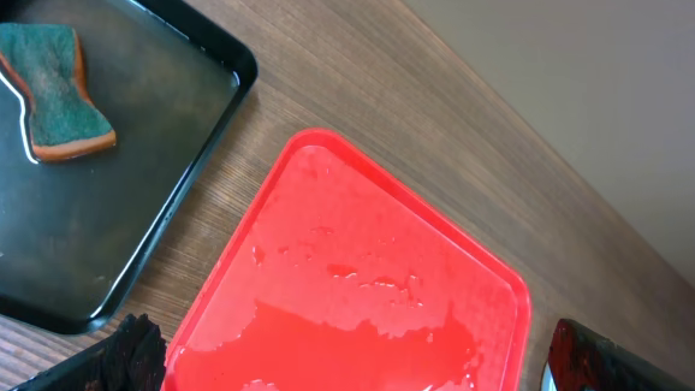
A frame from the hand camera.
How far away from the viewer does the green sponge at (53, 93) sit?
28.2 centimetres
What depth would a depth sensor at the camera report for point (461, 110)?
56.6 centimetres
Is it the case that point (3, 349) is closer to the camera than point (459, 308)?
Yes
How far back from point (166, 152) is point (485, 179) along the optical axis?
22.2 centimetres
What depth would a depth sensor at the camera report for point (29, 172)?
28.9 centimetres
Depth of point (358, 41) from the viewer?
49.2 centimetres
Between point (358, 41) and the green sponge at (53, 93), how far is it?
33.0 centimetres
